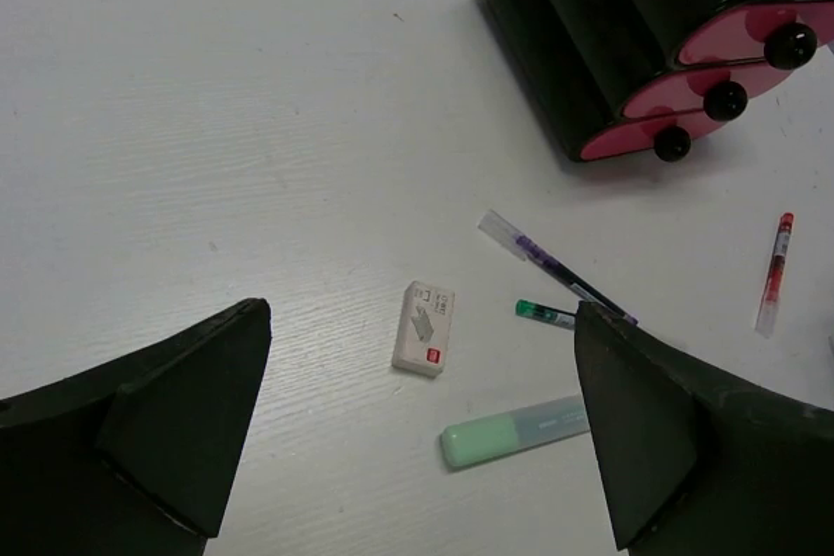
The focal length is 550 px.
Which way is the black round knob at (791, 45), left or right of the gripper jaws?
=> Right
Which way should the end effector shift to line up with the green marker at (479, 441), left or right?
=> Right
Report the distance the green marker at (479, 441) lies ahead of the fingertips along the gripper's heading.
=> 1.6 inches
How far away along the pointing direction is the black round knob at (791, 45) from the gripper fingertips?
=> 10.0 inches
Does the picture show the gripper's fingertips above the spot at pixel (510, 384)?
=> Yes
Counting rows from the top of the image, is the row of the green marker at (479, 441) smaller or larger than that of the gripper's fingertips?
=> Larger
